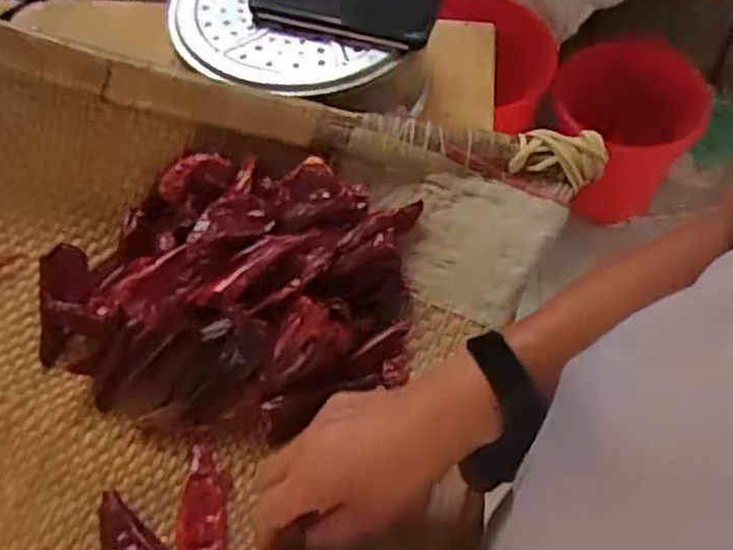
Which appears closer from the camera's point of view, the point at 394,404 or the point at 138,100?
the point at 394,404

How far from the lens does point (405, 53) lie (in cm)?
67.3

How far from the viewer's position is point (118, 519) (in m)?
0.50

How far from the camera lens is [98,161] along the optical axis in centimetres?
65.8

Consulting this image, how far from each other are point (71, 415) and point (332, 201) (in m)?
0.25

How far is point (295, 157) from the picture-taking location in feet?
2.08

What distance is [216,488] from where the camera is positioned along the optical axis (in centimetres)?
51.6

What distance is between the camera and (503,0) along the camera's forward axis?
1.54 m

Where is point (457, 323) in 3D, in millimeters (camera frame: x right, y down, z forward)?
(69, 37, 558)

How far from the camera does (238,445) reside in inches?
21.24

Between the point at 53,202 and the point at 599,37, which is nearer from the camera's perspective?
the point at 53,202

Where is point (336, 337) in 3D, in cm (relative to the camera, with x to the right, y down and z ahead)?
(-2.1, 4.5, 53.9)

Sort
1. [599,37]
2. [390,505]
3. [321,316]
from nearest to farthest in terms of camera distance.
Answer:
[390,505] < [321,316] < [599,37]

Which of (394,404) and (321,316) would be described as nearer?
(394,404)

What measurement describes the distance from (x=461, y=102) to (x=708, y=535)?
0.62 metres

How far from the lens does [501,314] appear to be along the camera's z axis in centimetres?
55.4

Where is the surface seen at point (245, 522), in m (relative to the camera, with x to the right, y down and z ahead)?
(-0.081, 0.168, 0.509)

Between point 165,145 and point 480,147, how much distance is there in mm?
266

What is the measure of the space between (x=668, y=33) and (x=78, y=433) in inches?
62.78

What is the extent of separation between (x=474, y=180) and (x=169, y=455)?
1.045 feet

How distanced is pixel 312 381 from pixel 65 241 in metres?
0.27

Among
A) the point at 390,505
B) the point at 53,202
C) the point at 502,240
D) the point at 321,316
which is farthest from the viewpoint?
the point at 53,202

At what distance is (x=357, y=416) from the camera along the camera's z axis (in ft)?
1.44
